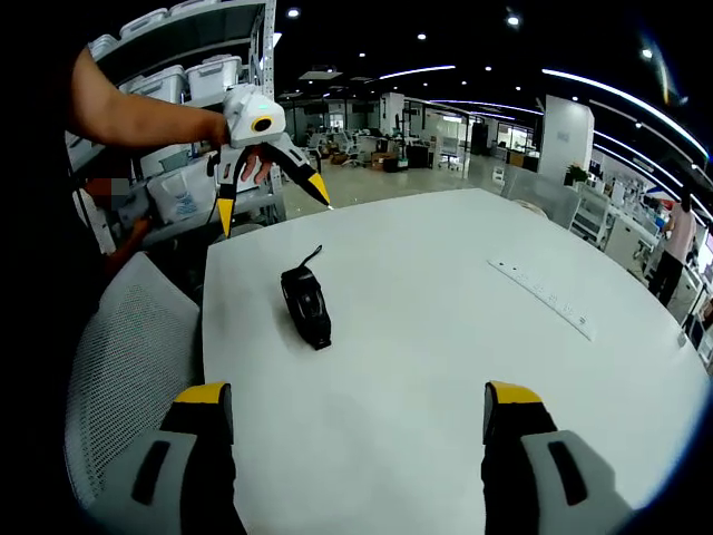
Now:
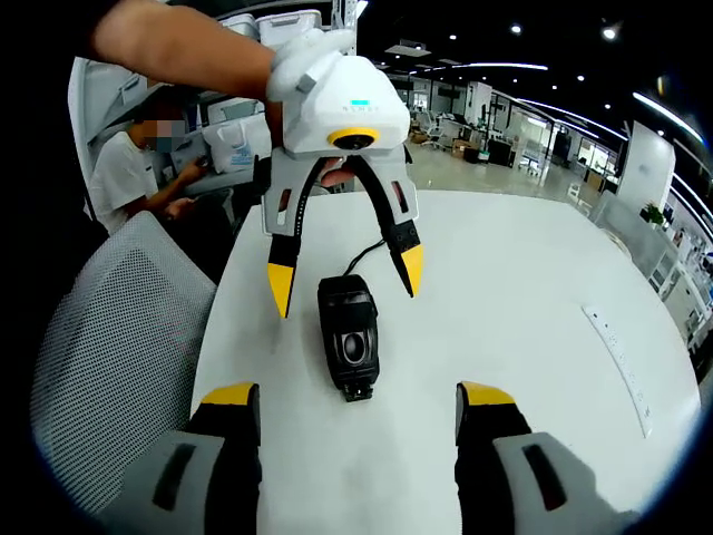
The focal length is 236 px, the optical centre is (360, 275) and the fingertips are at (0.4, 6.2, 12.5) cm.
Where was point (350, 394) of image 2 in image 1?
[315, 342]
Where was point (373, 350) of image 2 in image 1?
[324, 309]
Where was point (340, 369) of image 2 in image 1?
[305, 324]
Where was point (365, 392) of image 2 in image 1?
[326, 340]
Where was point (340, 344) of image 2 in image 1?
[302, 304]
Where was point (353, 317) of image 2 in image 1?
[306, 286]
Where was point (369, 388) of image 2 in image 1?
[327, 336]
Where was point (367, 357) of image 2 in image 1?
[320, 311]
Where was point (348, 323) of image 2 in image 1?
[305, 290]
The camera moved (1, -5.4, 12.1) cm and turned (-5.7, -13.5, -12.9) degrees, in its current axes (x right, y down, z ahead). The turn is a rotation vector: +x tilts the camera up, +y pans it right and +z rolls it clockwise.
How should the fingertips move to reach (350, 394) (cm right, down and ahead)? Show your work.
Same point in image 1: (315, 342)
Lens distortion: too large to triangulate
Depth ≈ 18.9 cm
Right of the camera ≈ -0.9 cm
Down from the camera ≈ 10.4 cm
From the fingertips = (right, down, depth) - fingertips = (-0.9, 10.4, 18.9) - (0.4, 6.2, 12.5) = (-1.3, 4.2, 6.4) cm
Between the fingers? no
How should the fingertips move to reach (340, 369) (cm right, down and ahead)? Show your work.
Same point in image 1: (305, 324)
Lens distortion: small
Corrected for the turn = (305, 324) rotated by (5.7, 13.5, 12.9) degrees = (355, 292)
Parallax in y = 292 - 369 = -77 px
Pixels from centre = 292 - 275 = 17 px
Depth = (focal length · move down - pixels from centre · move ahead) / parallax = (236 · (-5.4) - 17 · 12.1) / (-77) = (-1274.4 - 205.7) / (-77) = -1480.1 / (-77) = 19.2 cm
Right of the camera ≈ -1.7 cm
Down from the camera ≈ 8.1 cm
From the fingertips = (right, down, depth) - fingertips = (-1.7, 8.1, 19.2) - (0.4, 6.2, 12.5) = (-2.1, 1.9, 6.7) cm
Between the fingers? no
